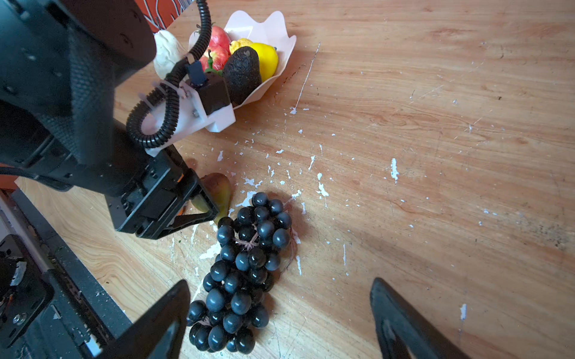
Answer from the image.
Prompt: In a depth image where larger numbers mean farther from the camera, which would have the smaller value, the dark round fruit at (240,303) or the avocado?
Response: the dark round fruit

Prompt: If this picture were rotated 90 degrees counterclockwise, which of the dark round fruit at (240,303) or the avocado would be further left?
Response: the avocado

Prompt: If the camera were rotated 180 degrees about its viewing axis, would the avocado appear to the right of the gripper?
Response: yes

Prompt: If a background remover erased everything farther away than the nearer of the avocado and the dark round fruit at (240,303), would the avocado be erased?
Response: yes

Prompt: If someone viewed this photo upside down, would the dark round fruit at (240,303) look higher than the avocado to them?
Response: yes

